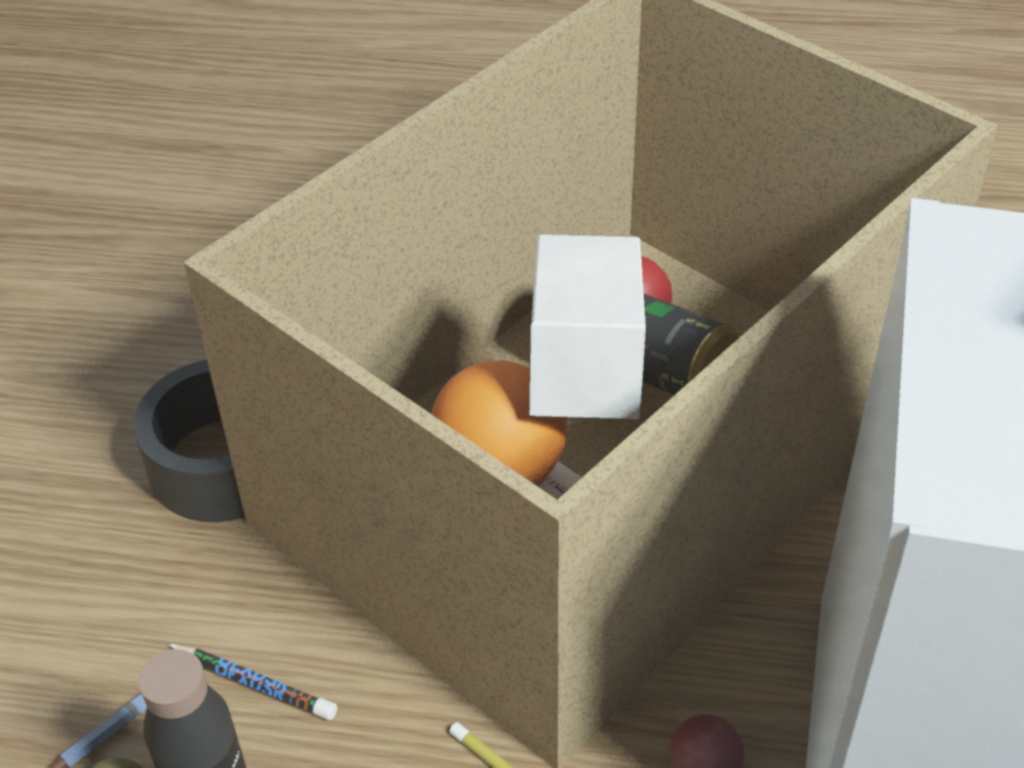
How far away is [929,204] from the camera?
0.655m

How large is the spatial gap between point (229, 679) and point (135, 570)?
0.104 meters

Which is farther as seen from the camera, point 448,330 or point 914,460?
point 448,330

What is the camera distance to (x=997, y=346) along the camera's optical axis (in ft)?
1.949

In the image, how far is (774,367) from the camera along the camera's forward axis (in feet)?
2.480

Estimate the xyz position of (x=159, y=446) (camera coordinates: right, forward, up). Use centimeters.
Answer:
(-21.8, 91.2, -3.9)

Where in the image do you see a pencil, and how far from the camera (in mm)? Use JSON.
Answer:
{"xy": [263, 683], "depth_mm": 838}

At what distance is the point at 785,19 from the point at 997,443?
0.832 meters

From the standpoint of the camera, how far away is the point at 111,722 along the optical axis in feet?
2.699

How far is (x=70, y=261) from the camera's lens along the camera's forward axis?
1107 millimetres

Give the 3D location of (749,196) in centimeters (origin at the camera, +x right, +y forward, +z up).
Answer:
(16.1, 99.8, 12.7)

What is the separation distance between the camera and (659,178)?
3.449 ft

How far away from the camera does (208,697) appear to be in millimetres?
708

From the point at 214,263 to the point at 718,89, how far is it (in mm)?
368

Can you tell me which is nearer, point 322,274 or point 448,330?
point 322,274

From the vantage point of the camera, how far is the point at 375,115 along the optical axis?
1226 mm

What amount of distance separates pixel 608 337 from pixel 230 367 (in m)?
0.213

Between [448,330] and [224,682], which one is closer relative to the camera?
[224,682]
